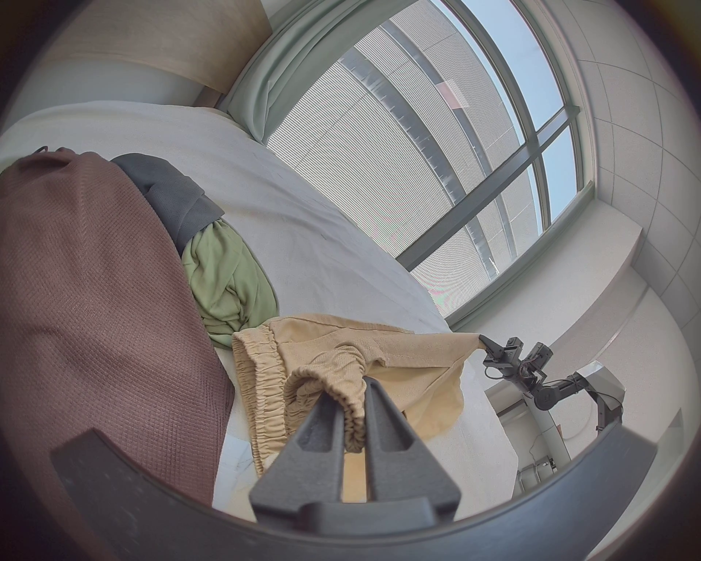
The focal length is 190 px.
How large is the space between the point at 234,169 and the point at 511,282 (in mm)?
2406

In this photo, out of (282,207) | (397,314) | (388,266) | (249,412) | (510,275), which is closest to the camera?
(249,412)

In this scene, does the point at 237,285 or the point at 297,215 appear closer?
the point at 237,285

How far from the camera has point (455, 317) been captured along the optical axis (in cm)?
187.1

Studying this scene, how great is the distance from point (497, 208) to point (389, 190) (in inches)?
39.38

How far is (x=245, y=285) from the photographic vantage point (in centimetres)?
16.6

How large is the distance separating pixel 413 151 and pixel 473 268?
1224mm

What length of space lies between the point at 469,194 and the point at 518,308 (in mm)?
1294

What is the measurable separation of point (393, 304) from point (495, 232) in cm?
155.9

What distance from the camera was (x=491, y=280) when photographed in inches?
70.00

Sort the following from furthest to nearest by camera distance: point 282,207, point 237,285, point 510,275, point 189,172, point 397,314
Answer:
point 510,275 > point 397,314 > point 282,207 > point 189,172 > point 237,285

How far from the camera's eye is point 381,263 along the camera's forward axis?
0.899 metres

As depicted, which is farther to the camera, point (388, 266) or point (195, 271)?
point (388, 266)

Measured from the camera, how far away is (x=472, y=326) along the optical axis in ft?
6.086

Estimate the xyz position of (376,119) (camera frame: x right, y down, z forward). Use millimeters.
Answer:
(150, -917, 866)

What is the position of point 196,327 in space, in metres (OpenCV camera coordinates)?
(-0.118, 0.036, 0.118)

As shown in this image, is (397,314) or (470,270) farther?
(470,270)

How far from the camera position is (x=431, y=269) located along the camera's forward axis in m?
1.570

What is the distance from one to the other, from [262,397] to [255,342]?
0.146 ft

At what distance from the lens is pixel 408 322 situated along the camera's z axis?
1.950 ft

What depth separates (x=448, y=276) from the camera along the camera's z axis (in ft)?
5.402

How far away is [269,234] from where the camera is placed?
31.2 cm

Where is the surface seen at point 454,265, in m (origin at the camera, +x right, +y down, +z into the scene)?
(0.949, -0.141, 1.588)
